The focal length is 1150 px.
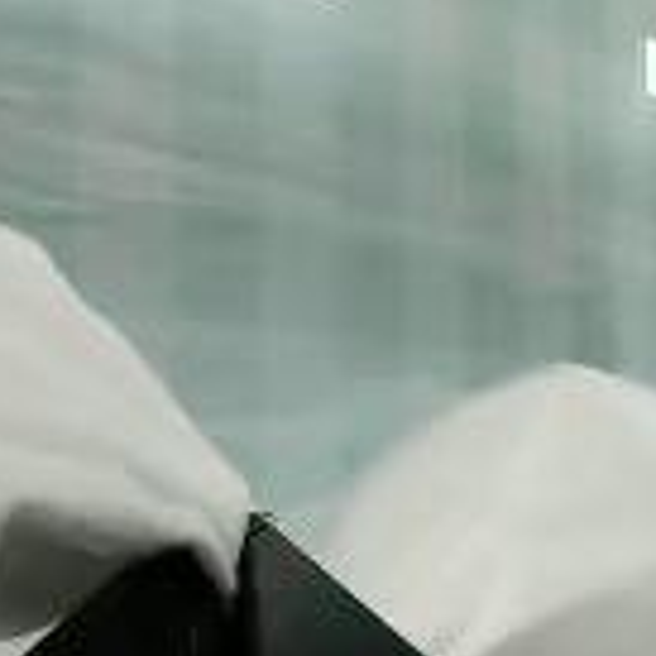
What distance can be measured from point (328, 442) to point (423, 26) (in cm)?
18.4

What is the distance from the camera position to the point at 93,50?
14.29 inches

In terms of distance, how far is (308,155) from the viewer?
1.403 feet

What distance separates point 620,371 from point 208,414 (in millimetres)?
256

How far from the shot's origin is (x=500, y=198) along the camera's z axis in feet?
1.668

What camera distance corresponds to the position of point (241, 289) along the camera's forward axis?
1.296 ft

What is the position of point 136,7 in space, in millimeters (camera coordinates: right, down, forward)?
(-63, -105, 378)

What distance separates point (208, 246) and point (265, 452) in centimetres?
7.3

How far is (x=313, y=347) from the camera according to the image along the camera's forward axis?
0.416m

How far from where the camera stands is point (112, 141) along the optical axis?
0.364 metres

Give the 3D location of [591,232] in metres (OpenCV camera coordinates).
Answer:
(0.124, -0.045, 0.556)

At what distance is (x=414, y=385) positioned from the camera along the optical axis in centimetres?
45.2

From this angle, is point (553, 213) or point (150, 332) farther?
point (553, 213)

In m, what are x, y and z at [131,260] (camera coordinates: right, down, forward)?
(-0.062, -0.021, 0.363)

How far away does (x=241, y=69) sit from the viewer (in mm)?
409

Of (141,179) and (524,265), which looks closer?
(141,179)

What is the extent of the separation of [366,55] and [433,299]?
0.100m

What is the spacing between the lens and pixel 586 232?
553mm

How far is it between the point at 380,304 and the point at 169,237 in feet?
0.334

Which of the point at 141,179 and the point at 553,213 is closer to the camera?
the point at 141,179

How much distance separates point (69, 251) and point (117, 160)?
0.120 feet
